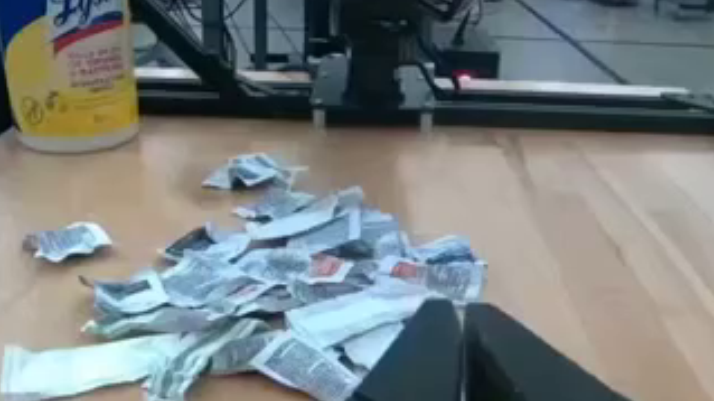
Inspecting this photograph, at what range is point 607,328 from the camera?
389 millimetres

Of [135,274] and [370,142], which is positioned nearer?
[135,274]

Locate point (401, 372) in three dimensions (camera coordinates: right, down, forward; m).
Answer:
(0.005, 0.019, 0.078)

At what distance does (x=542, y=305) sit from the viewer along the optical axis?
1.330ft

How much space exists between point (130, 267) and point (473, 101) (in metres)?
0.400

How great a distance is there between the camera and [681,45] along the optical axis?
3.848 m

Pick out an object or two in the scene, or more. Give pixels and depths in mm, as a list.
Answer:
- jar (63, 16): 573 mm

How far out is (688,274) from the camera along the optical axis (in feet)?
1.485

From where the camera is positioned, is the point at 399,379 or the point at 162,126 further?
the point at 162,126

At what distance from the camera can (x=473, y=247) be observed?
470 millimetres

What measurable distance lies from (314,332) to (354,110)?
345mm

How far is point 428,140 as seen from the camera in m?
0.654

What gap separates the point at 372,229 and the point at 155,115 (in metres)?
0.315

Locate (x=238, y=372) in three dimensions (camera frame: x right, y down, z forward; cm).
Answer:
(-5.5, 8.1, 34.0)

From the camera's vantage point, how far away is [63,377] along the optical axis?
33.1cm

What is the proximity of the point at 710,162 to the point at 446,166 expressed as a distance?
24.6 centimetres

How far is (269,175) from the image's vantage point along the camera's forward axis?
54.8 centimetres

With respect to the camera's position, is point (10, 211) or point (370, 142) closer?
point (10, 211)
